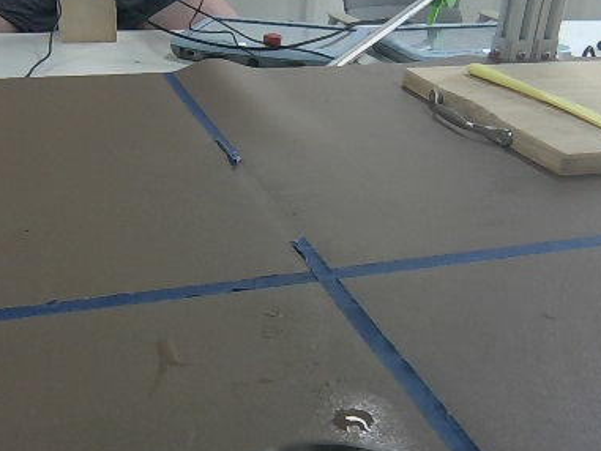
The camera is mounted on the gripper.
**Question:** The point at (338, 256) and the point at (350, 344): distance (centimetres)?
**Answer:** 8

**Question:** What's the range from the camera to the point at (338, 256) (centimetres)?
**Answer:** 40

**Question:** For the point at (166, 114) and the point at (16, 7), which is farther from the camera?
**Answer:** point at (16, 7)

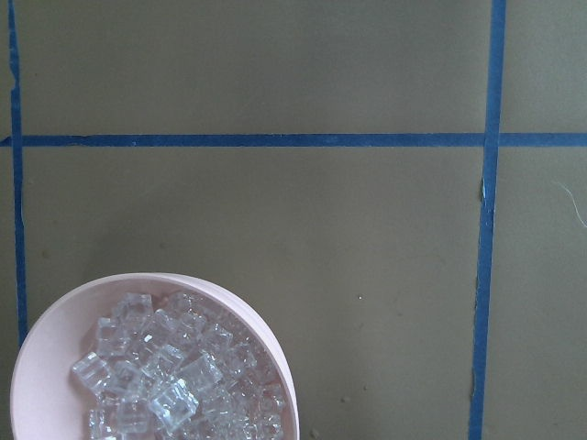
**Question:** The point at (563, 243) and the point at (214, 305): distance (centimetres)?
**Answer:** 27

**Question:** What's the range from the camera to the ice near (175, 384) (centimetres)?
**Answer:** 31

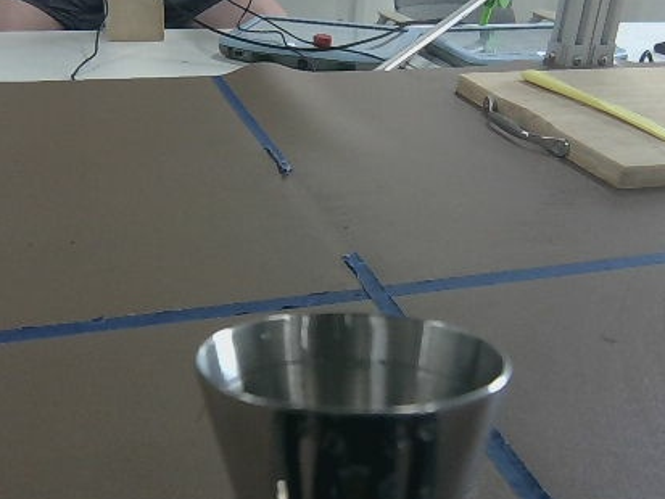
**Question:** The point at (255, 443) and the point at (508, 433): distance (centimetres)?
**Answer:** 16

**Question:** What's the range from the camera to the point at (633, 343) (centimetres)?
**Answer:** 35

